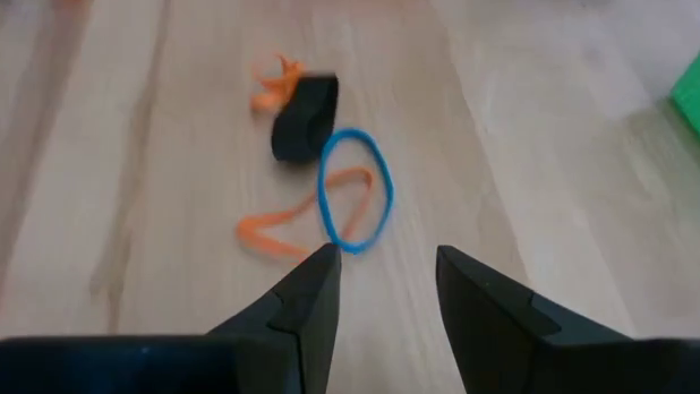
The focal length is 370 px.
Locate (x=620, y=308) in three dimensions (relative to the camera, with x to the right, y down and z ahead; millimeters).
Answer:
(134, 56, 179)

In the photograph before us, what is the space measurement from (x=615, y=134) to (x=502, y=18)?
4.75 inches

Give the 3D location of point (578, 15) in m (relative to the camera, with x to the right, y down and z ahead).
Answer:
(0.187, -0.149, 0.295)

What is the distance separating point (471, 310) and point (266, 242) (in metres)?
0.116

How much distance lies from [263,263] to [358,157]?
0.076 m

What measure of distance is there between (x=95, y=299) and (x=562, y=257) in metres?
0.221

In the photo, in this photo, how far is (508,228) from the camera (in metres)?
0.194

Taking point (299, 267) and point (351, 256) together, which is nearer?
point (299, 267)

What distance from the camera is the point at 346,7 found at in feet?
0.871

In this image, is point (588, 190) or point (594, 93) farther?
point (594, 93)

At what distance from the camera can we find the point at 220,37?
237mm

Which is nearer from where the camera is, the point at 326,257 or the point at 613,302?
the point at 326,257

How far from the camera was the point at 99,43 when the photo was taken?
0.223 metres

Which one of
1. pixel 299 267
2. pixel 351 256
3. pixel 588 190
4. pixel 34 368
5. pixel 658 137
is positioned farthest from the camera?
pixel 658 137

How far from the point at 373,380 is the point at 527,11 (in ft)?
0.966

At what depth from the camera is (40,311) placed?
0.151 meters

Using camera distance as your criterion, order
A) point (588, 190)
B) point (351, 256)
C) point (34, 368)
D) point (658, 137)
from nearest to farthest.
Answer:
1. point (34, 368)
2. point (351, 256)
3. point (588, 190)
4. point (658, 137)

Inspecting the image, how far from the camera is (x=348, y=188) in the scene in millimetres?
194

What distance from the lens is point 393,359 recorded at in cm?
15.7

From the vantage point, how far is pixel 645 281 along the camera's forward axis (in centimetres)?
18.8

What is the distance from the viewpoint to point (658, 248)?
19.8 cm

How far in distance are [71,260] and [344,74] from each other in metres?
0.175

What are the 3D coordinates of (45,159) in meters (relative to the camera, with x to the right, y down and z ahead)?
(-0.151, -0.019, 0.183)
